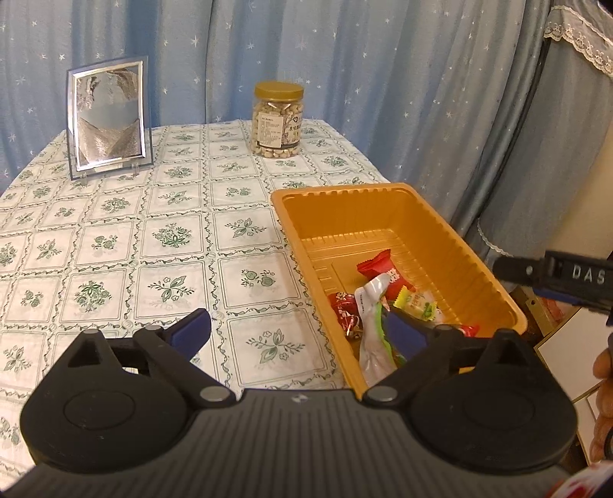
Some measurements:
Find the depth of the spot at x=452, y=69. Around 31.8 inches
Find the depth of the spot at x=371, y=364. Around 9.3 inches
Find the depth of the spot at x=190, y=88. Around 24.1 inches
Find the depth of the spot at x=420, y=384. Around 2.5 inches
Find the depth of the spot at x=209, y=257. Around 13.3 inches
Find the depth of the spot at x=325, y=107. Around 30.2 inches
